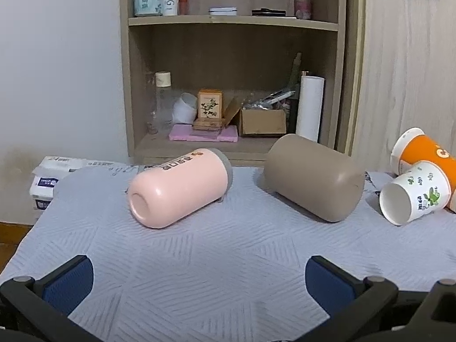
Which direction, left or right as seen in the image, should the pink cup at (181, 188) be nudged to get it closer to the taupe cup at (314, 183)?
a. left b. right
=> b
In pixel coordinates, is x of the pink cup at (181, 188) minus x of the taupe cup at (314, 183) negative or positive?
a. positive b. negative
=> b
